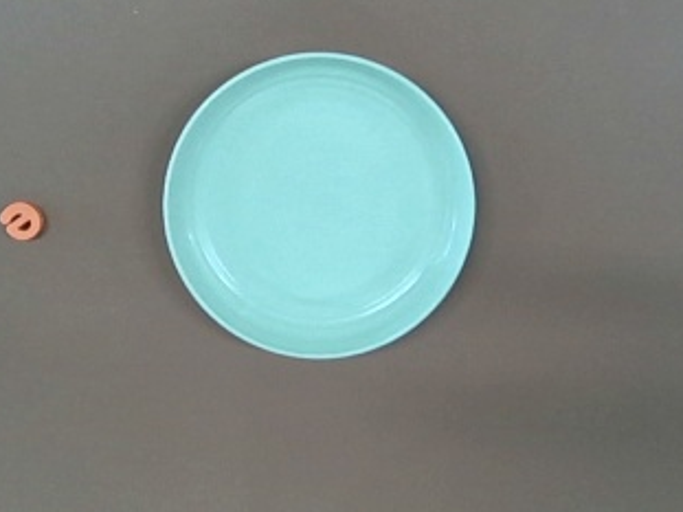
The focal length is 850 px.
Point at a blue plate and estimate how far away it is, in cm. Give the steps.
Pixel: (319, 179)
Edges: (163, 205), (473, 205)
Apparent size = 473 − 163 = 310 px
Actual size ≈ 19.8 cm
Distance = focal length × actual size / apparent size = 850 × 19.8 / 310 = 54.3 cm
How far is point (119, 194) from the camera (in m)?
0.566
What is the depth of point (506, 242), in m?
0.574
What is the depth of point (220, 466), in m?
0.616
